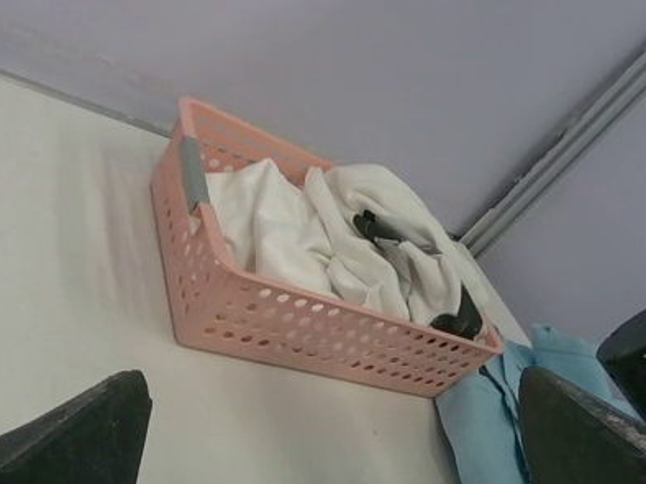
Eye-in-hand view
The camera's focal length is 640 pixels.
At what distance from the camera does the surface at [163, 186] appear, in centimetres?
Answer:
52.4 centimetres
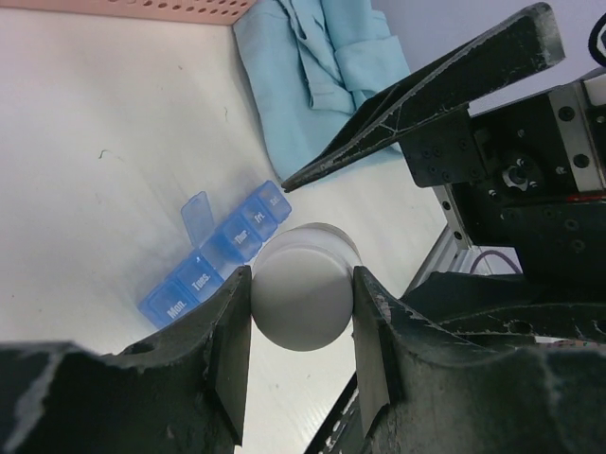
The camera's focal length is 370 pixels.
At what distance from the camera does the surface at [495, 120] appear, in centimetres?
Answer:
17.3 centimetres
